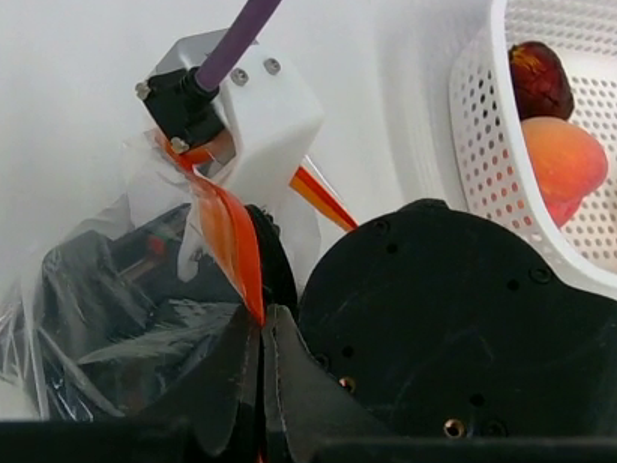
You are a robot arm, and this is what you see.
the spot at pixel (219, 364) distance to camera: 10.2 cm
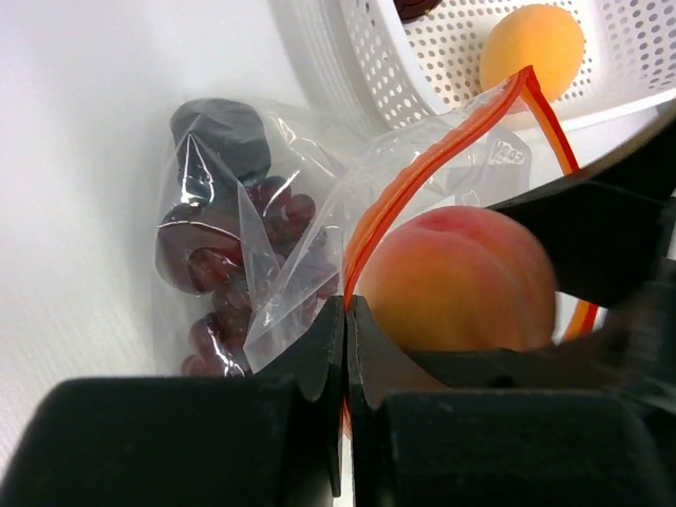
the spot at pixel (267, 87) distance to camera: 30.1 cm
